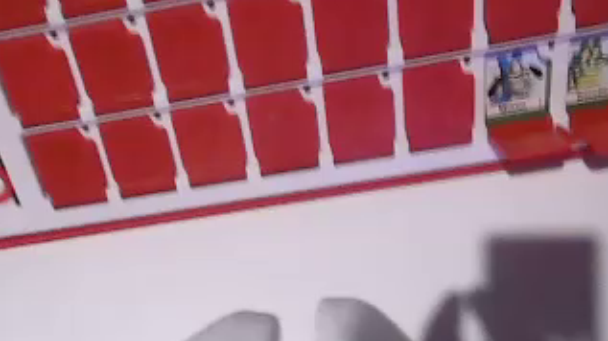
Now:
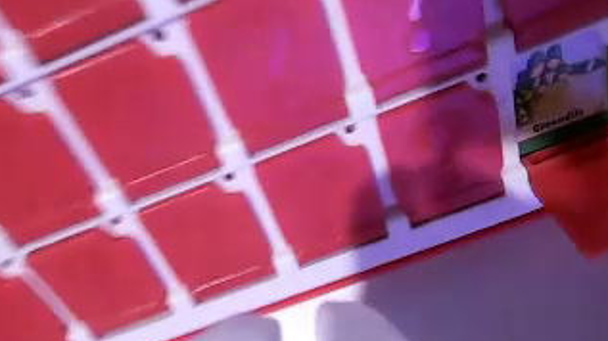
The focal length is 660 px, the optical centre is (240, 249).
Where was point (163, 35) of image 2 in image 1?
out of view
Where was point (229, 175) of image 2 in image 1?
[387, 73]
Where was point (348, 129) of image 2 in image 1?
[466, 60]
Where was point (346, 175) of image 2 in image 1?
[456, 93]
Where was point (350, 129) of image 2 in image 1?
[467, 60]
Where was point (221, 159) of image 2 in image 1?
[386, 61]
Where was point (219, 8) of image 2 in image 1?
out of view
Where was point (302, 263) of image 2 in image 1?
[411, 154]
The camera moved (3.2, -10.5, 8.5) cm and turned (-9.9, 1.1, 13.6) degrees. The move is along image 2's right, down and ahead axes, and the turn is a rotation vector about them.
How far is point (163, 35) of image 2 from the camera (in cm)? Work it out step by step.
In image 1: out of view, so can't triangulate
Depth: about 13.3 cm
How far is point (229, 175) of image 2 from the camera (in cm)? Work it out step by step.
In image 1: (387, 73)
Lens distortion: small
Corrected for the turn = (387, 73) rotated by (9.9, -1.1, -13.6) degrees = (321, -86)
Disparity in y = -86 - 175 = -261 px
Pixels from centre = -86 - 249 = -335 px
Depth = (focal length * move down - pixels from centre * move ahead) / disparity = (660 * (-10.5) - (-335) * 8.5) / (-261) = (-6930 - (-2847.5)) / (-261) = -4082.5 / (-261) = 15.6 cm
